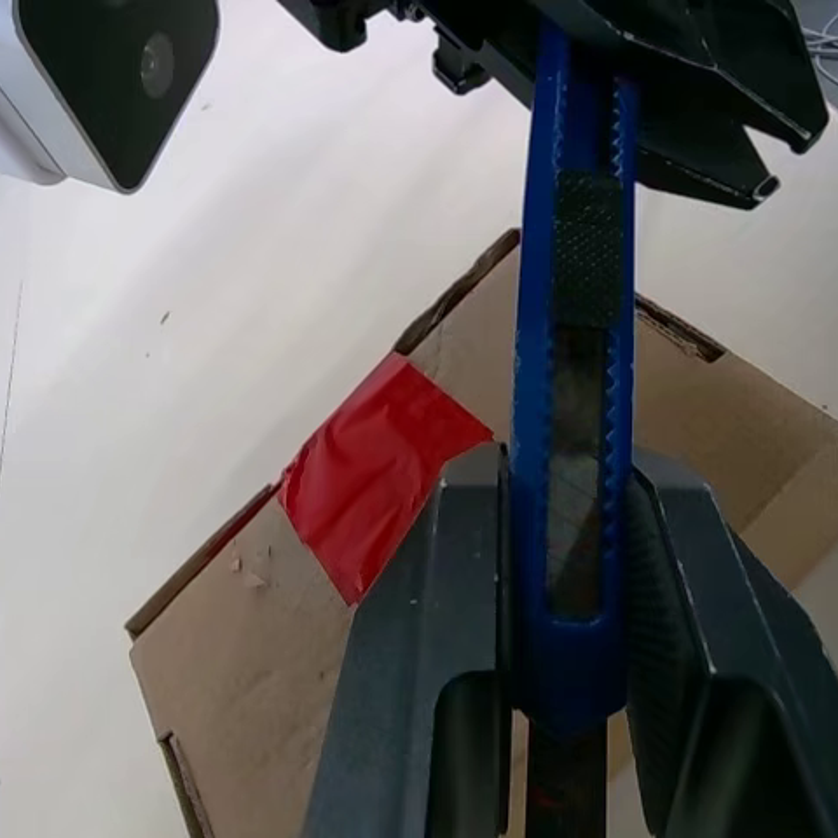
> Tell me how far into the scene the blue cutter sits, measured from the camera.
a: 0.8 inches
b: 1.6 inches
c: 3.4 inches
c
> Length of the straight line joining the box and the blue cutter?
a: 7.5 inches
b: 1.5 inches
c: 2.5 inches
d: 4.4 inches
c
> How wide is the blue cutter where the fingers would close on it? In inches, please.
0.6 inches
